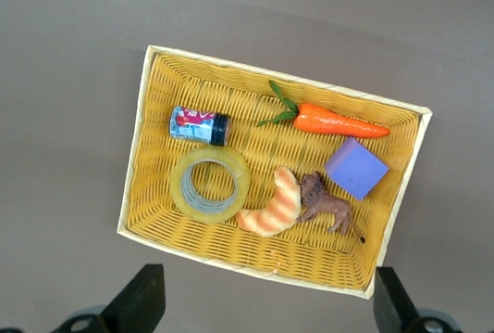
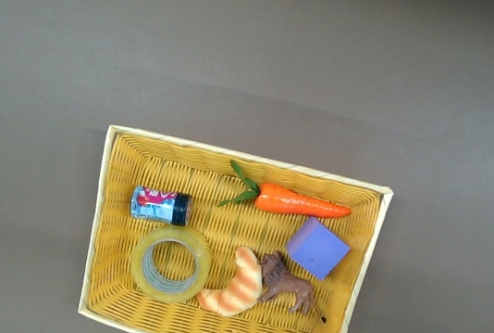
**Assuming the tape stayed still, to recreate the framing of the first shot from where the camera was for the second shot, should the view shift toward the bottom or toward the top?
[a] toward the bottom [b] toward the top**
a

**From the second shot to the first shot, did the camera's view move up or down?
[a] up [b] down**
b

